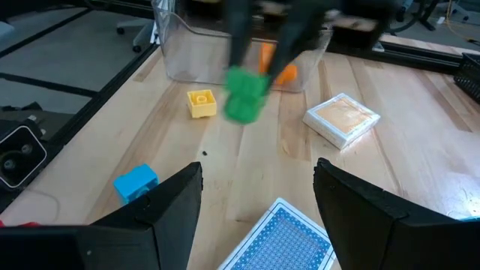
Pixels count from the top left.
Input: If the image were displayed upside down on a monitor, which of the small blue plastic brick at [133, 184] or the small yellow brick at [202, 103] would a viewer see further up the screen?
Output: The small blue plastic brick
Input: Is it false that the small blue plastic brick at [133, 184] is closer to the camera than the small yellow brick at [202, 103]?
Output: No
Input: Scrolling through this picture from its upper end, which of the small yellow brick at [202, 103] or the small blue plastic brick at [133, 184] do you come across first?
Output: The small yellow brick
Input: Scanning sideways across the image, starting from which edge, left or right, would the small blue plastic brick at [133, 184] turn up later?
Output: Right
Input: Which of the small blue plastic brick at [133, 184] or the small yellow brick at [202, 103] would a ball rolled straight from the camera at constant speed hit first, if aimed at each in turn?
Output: The small blue plastic brick
